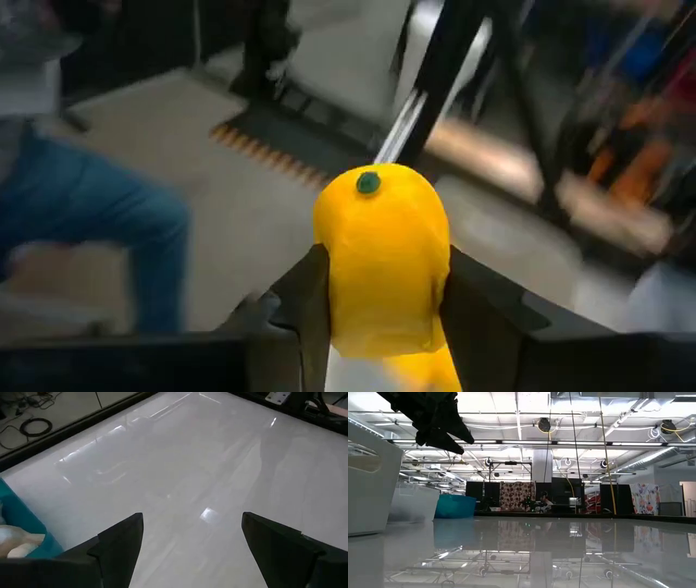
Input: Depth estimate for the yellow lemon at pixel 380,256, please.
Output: around 0.086 metres
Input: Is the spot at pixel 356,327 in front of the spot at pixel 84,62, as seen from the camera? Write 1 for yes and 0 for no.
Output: 1
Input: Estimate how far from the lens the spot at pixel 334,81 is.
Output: around 1.927 metres
